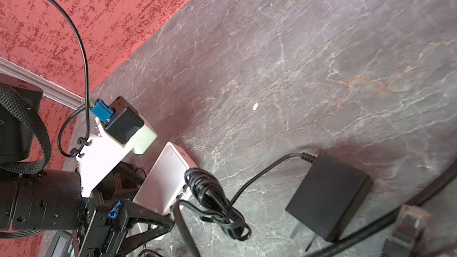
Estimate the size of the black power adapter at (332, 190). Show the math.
True span: about 5.0 cm
Endpoints: (309, 228), (349, 165)
Span in pixels = sqrt((349 - 309)^2 + (228 - 165)^2) = 75 px
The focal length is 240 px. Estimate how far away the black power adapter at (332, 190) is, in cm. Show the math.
Depth = focal length * true span / span in pixels = 240 * 5.0 / 75 = 16.0 cm
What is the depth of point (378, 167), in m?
0.172
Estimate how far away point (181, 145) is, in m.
0.340
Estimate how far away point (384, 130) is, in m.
0.176
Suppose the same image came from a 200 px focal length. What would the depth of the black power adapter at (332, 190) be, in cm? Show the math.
Depth = focal length * true span / span in pixels = 200 * 5.0 / 75 = 13.3 cm
